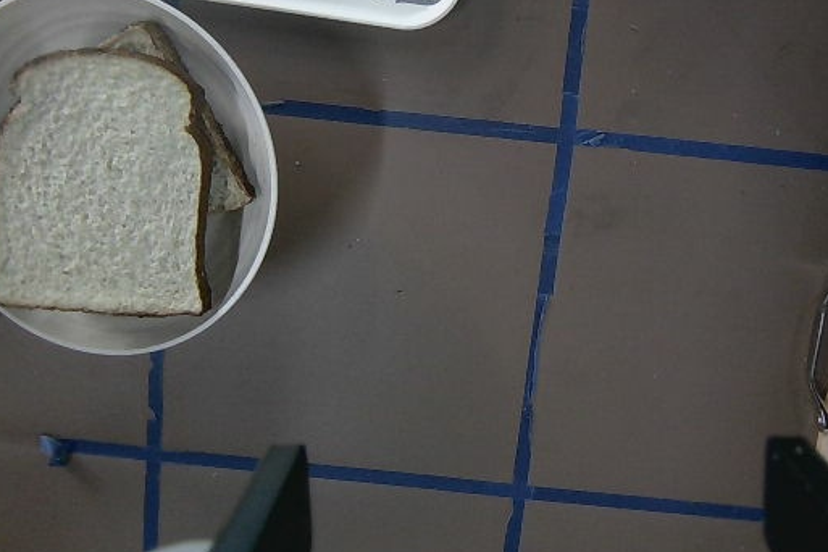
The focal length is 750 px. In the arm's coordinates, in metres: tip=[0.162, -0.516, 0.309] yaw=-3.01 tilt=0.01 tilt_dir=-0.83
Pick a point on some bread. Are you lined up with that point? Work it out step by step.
Bread: at (97, 162)
Where the gripper would land: (501, 230)
Offset right in the picture ≈ -0.217 m
Offset up in the picture ≈ 0.053 m
Picture right, in the arm's axes = (cos(yaw), sin(yaw)) = (cos(-3.01), sin(-3.01)) = (-0.991, -0.131)
Picture up, in the arm's axes = (-sin(yaw), cos(yaw)) = (0.131, -0.991)
Move = offset right × picture right + offset up × picture up = -0.217 × (-0.991, -0.131) + 0.053 × (0.131, -0.991) = (0.222, -0.024) m
Goal = tip + move = (0.162, -0.516) + (0.222, -0.024) = (0.384, -0.540) m
Length of the move = √(0.222² + (-0.024)²) = 0.223 m
Lined up (within 0.02 m)? 0.223 ≥ 0.02, so no
